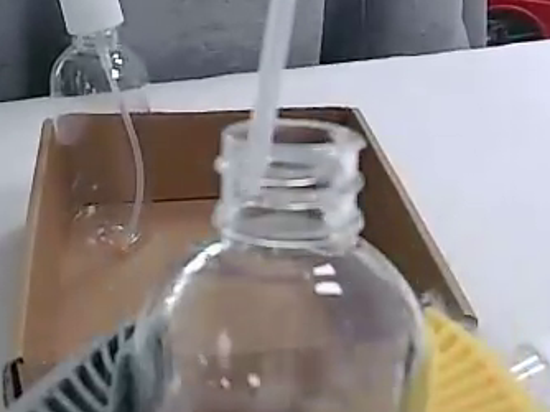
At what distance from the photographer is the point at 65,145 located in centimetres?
37.1

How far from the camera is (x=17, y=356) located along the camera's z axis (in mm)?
246

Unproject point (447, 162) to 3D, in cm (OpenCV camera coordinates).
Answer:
(10.6, -2.7, 46.2)

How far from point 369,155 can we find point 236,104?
6.92 inches

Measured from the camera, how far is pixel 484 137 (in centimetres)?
48.8

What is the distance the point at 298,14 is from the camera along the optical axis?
1.947 feet

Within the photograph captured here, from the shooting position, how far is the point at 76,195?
1.288 feet

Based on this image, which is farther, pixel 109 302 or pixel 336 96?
pixel 336 96

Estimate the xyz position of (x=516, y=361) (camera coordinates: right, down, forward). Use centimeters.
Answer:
(10.2, 6.6, 32.2)

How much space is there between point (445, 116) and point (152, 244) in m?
0.24

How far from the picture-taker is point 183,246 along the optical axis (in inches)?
14.90

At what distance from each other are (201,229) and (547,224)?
187 mm

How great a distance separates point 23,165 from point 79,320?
0.15 meters

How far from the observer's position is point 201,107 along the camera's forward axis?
0.51m

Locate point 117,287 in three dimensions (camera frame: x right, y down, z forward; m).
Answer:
(-0.075, 0.039, 0.352)

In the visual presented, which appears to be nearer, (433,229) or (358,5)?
(433,229)

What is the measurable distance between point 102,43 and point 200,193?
11.5 cm

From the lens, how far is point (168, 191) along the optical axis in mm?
407

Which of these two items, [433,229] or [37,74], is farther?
[37,74]

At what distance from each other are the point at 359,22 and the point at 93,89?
0.39 m

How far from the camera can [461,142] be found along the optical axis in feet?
1.59
